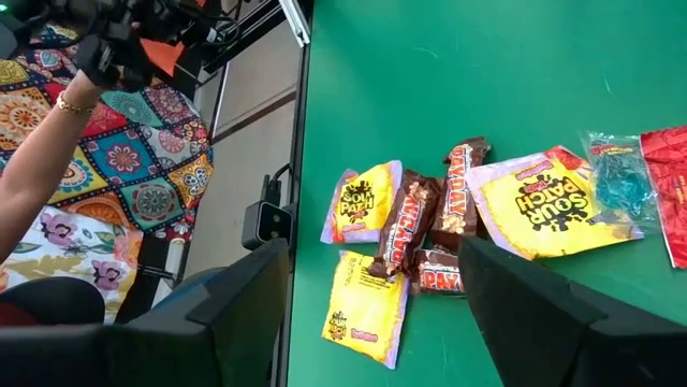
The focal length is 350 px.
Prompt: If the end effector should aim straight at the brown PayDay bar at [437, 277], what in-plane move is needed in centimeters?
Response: right: 6 cm, down: 8 cm

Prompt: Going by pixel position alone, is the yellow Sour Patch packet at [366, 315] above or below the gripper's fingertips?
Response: below

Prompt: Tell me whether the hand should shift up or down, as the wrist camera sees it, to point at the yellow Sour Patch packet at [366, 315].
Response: down

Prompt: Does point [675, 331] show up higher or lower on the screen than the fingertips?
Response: lower

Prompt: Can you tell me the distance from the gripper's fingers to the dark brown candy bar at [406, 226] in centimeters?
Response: 17 cm

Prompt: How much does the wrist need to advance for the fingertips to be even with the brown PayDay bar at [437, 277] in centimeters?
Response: 11 cm

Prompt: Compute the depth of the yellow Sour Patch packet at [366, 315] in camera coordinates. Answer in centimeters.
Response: 28 cm

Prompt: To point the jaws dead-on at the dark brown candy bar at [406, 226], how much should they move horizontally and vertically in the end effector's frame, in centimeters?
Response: right: 4 cm, down: 6 cm

